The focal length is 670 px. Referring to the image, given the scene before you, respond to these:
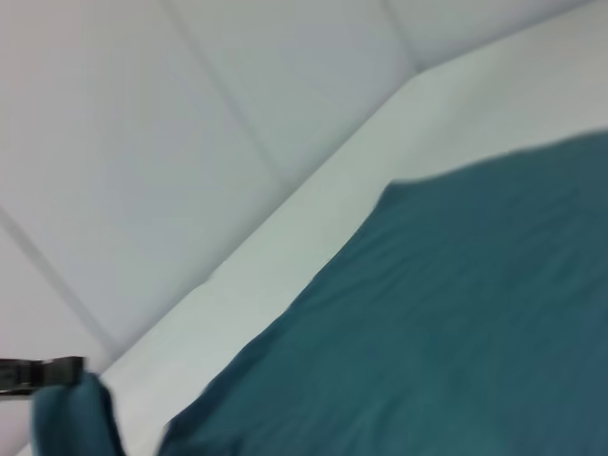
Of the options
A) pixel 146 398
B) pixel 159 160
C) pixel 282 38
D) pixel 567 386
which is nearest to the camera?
pixel 567 386

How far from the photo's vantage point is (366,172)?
3.236 feet

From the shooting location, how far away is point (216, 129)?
3.530 feet

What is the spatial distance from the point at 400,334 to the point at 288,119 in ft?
2.220

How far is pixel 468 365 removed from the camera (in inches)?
18.07

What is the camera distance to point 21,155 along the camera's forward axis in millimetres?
907

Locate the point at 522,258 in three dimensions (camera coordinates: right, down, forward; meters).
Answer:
(0.173, 0.024, 0.536)

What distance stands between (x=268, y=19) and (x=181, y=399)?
68.8 cm

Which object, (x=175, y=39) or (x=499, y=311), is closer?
(x=499, y=311)

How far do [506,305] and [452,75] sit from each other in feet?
2.413

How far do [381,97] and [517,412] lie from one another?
95.0 centimetres

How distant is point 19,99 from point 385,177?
0.499 m

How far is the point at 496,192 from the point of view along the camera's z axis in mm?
666

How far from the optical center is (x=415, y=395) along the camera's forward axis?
46.6cm

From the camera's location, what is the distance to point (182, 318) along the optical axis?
924mm

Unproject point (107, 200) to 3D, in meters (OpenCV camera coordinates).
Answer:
(-0.282, -0.039, 0.971)

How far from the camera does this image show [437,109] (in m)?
1.037

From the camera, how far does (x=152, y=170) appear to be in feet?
3.322

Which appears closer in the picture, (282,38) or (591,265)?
(591,265)

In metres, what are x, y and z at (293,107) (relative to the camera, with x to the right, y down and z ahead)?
(-0.017, -0.207, 1.162)

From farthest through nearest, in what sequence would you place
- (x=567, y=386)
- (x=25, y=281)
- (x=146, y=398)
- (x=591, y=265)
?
(x=25, y=281) > (x=146, y=398) > (x=591, y=265) > (x=567, y=386)

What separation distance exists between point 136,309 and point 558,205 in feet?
2.088

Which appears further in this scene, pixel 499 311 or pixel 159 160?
pixel 159 160
